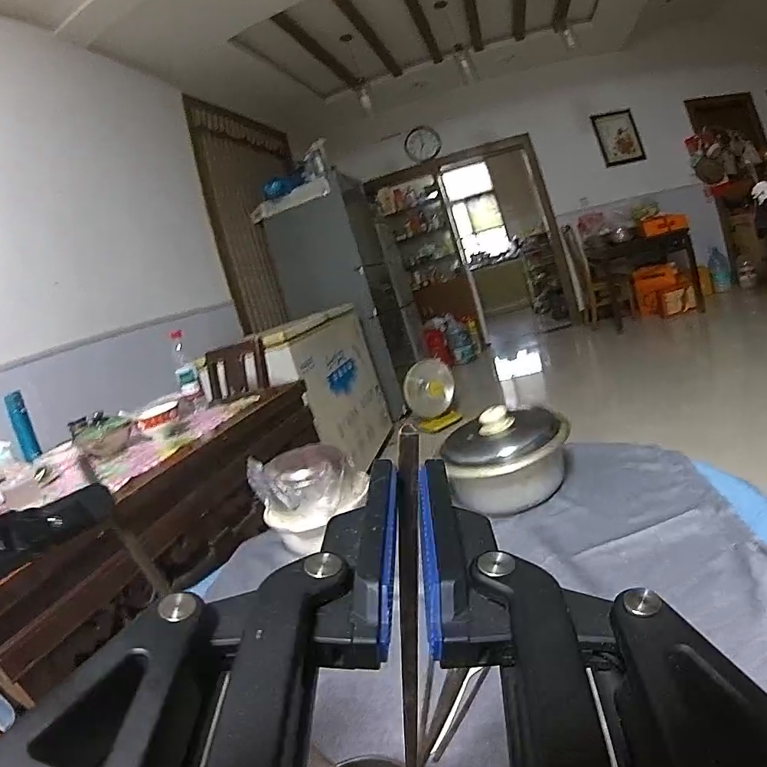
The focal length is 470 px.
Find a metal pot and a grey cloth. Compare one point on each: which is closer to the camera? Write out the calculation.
Metal pot: pixel (506, 457), depth: about 65.1 cm
Grey cloth: pixel (633, 516), depth: about 55.5 cm
Compare the depths: 55.5 < 65.1
Closer to the camera: grey cloth
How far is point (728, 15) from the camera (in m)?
3.293
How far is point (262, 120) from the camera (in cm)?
364.2
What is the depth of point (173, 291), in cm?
224.7
